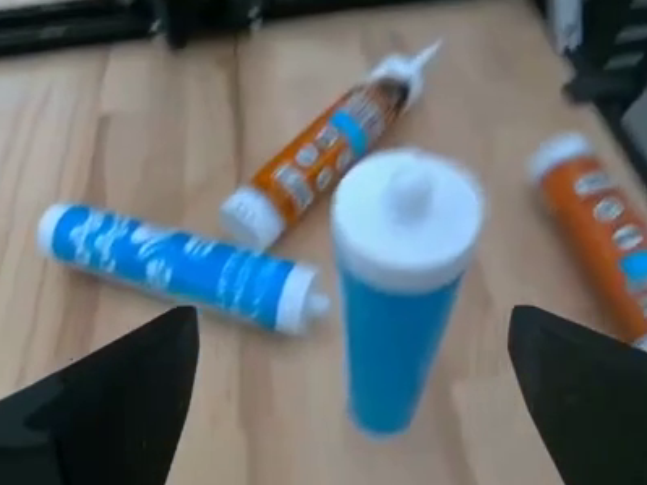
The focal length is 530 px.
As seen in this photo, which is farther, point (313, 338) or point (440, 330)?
point (313, 338)

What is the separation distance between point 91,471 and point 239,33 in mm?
599

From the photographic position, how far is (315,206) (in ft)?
1.459

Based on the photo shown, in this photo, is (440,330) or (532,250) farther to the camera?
(532,250)

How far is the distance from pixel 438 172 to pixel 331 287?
24.0 cm

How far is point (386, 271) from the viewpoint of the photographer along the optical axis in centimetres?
16.3

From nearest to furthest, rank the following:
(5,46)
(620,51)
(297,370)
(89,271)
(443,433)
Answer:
(443,433)
(297,370)
(89,271)
(5,46)
(620,51)

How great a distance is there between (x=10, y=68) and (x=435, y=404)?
576 mm

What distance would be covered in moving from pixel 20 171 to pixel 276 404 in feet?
1.119

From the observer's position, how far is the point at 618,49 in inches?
26.49

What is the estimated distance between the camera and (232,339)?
1.249 ft

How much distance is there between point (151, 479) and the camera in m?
0.082

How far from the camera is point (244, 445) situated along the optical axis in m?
0.338

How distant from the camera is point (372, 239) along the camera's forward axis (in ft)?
0.535

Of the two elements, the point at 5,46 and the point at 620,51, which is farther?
the point at 620,51

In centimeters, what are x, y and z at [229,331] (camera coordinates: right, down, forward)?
(-6.9, 6.5, 38.4)

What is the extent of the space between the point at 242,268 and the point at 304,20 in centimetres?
36.9

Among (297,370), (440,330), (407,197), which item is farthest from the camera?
(297,370)

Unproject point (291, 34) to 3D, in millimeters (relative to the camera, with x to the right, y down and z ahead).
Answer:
(-37, -233, 588)

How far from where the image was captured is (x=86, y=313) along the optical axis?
39.9cm

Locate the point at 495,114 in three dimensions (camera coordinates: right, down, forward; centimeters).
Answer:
(16.2, -12.1, 49.8)

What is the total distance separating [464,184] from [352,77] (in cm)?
40.1

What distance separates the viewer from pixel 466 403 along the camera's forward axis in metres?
0.347
